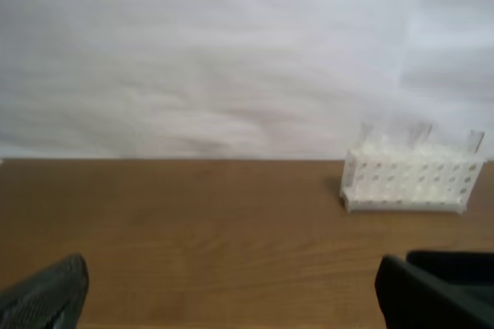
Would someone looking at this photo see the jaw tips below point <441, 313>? no
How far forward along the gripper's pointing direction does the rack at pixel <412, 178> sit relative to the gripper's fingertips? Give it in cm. about 31.7 centimetres
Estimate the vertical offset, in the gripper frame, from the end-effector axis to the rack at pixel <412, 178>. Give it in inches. down 5.3 inches
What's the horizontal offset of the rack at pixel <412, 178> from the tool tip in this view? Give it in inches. right 10.2 inches
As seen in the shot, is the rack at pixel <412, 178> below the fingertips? no
